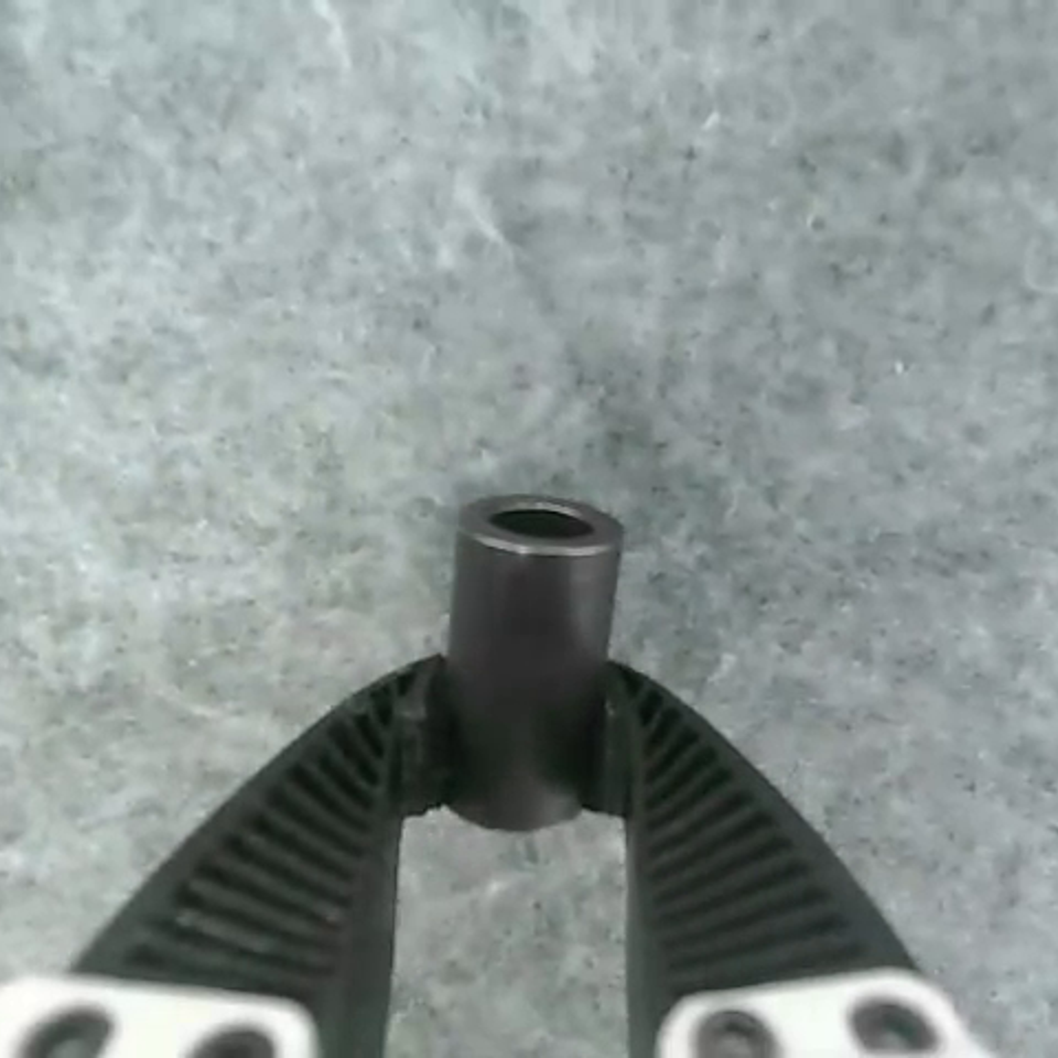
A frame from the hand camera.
Q: 2 inches of clearance, enough for the dark cylindrical metal sleeve near (536, 556)?
(1) No (2) Yes
A: (2) Yes
